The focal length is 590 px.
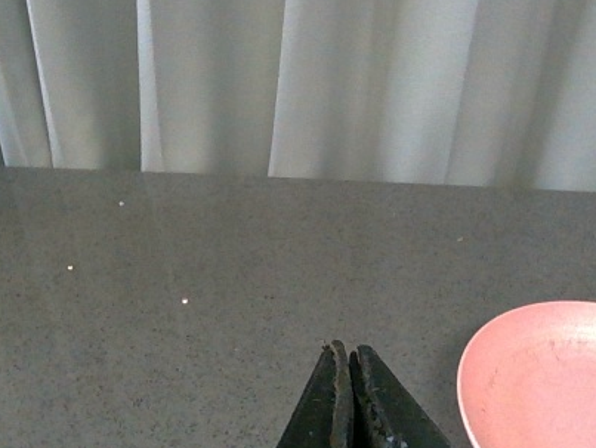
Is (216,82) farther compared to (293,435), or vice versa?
(216,82)

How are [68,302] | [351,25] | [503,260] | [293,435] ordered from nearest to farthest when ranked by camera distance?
1. [293,435]
2. [68,302]
3. [503,260]
4. [351,25]

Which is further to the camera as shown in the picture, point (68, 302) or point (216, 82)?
point (216, 82)

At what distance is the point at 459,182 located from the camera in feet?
2.36

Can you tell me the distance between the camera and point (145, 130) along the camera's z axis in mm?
689

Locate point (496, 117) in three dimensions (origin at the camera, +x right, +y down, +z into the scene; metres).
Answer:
(0.224, -0.120, 0.673)

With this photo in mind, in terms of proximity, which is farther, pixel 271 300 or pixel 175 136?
pixel 175 136

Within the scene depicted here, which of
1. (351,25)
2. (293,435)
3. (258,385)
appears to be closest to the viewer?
(293,435)

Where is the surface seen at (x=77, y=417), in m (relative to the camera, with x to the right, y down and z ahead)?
(-0.149, 0.131, 0.392)

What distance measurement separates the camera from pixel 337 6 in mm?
612

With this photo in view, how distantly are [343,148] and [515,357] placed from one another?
0.35 meters

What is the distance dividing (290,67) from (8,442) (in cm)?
44.3

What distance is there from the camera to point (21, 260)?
1.837 feet

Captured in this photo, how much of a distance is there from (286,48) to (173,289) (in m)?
0.28

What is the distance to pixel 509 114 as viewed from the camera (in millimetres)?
670

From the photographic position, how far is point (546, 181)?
0.72 metres

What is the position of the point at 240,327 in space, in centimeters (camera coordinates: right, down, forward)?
(-4.7, 8.4, 47.8)

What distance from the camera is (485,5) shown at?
59.9 cm

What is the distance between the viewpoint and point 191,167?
0.73 meters

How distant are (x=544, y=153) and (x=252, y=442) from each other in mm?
512

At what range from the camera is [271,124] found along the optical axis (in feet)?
2.29

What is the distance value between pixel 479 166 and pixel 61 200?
489 millimetres

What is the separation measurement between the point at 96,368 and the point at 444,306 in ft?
0.94
